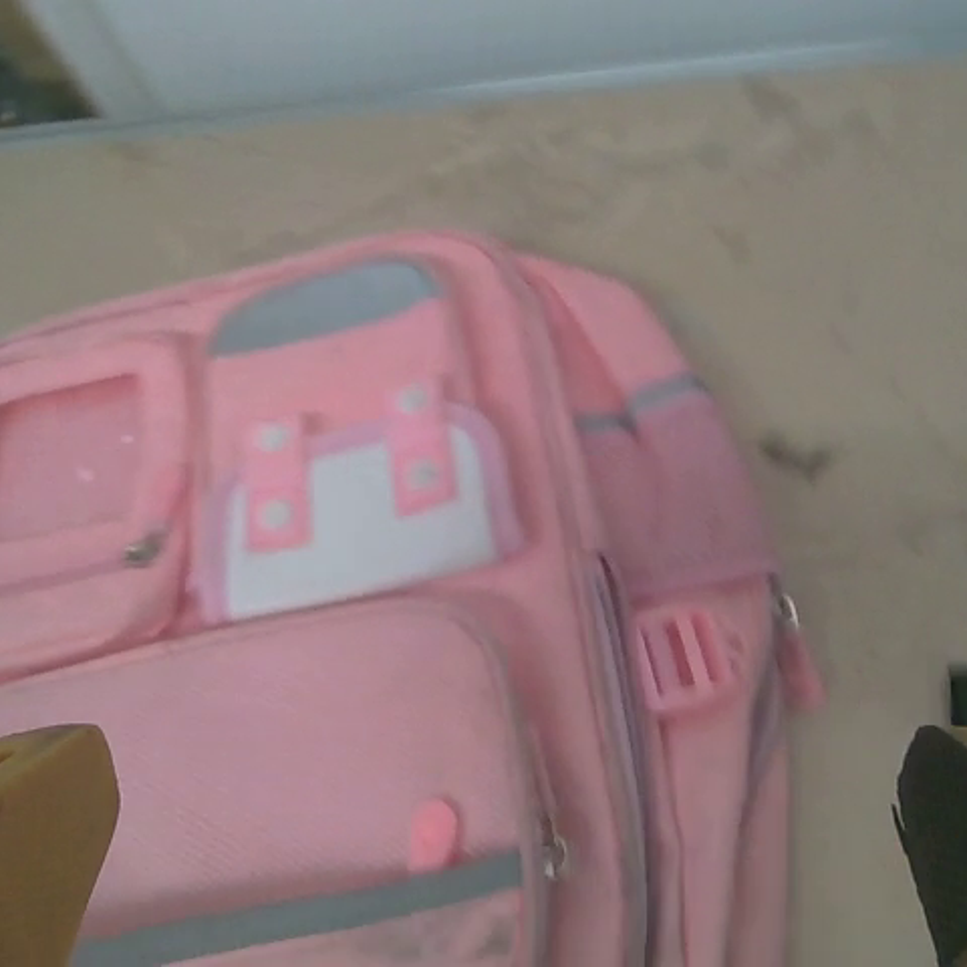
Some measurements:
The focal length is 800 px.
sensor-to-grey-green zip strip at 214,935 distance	21.1 centimeters
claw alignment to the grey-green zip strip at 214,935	7.9 centimeters left / 13.2 centimeters down
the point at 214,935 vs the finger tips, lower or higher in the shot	lower
